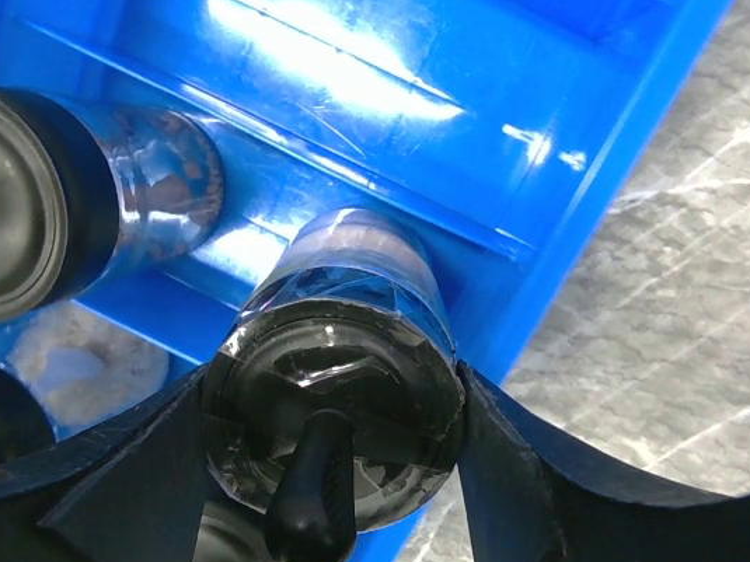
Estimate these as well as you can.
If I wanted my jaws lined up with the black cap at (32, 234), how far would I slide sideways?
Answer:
left by 7.4 cm
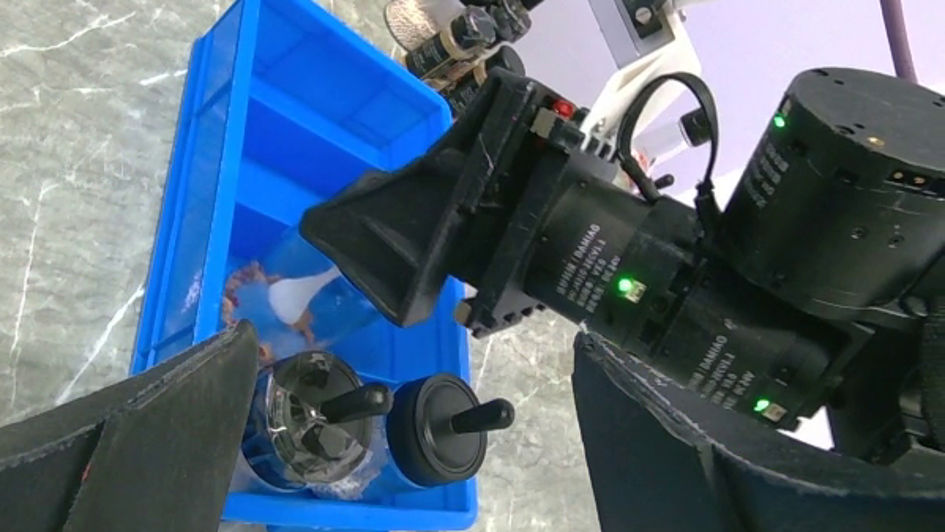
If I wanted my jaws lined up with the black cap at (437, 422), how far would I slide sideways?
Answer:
right by 0.5 cm
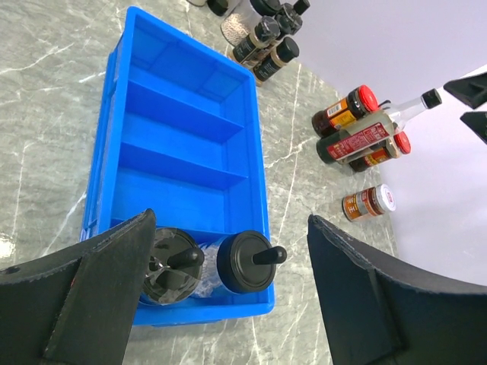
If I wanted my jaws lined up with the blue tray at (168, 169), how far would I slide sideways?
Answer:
left by 8.9 cm
